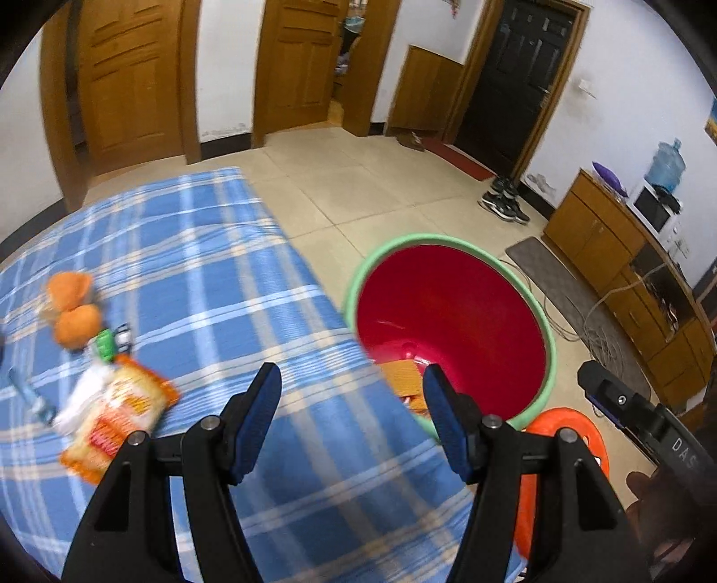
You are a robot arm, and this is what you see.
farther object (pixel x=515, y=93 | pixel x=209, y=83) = pixel x=515, y=93
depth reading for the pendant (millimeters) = pendant not visible
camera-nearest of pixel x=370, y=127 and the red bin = red bin
